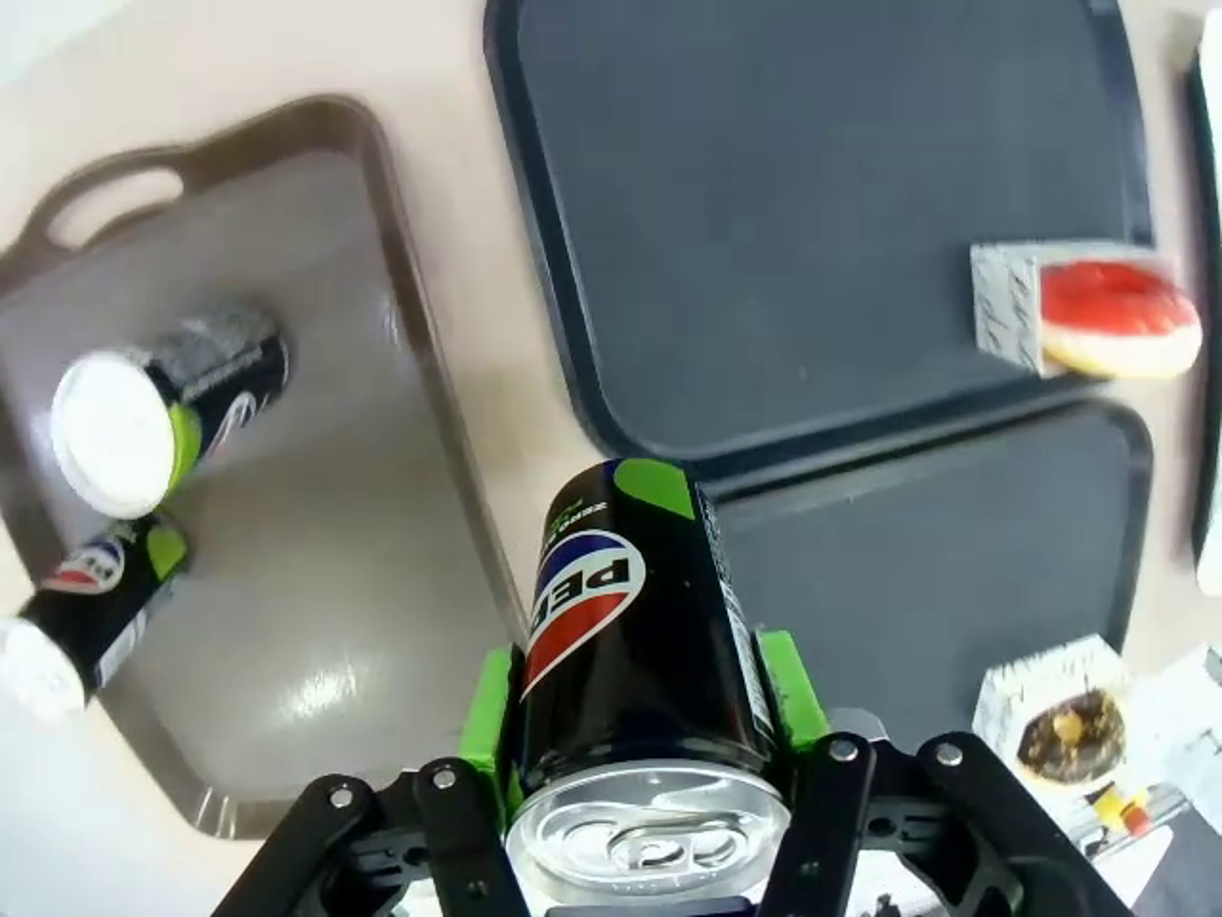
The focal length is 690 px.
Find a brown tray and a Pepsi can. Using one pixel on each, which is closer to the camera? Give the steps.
Brown tray: at (329, 625), depth ~ 34.2 cm
Pepsi can: at (646, 744), depth ~ 11.0 cm
Depths: 11.0 < 34.2
Closer: Pepsi can
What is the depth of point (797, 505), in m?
0.339
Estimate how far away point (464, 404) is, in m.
0.308
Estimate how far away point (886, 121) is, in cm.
27.2
